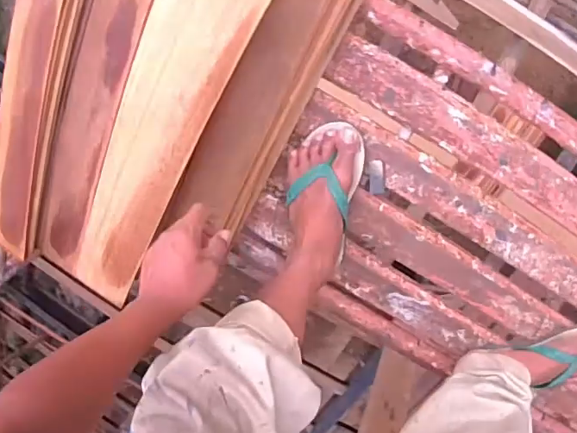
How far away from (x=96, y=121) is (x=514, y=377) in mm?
672

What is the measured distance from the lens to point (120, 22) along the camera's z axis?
1.895 ft

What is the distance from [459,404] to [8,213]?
69.0 cm

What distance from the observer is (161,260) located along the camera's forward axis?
0.551 metres

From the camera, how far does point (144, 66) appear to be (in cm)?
59.3

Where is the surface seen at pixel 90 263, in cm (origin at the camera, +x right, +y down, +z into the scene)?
(-29.5, 7.2, 75.4)

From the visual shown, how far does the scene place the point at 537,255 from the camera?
707mm

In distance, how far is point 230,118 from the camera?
67.8 cm

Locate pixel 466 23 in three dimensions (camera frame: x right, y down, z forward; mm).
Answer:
(762, -814, 2063)

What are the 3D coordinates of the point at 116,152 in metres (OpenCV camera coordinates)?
(-0.222, -0.081, 0.658)

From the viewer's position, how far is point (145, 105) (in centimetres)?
61.3

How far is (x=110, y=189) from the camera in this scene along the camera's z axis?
0.687 m

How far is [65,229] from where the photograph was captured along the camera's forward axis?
744 millimetres

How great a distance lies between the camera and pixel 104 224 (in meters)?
0.715
